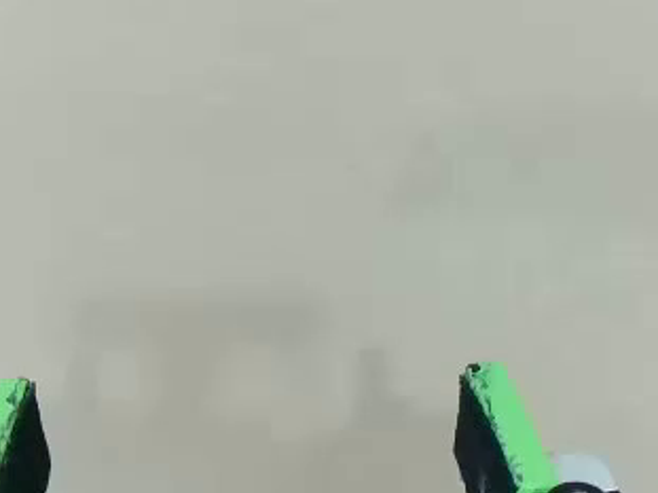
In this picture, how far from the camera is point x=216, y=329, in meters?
0.25 m.

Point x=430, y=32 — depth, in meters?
0.26 m.

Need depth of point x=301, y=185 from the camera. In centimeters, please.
26 cm.

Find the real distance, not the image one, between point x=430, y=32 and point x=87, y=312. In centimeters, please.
15 cm.

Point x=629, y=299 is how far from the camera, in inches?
10 in.

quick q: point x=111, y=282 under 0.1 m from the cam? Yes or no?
No.

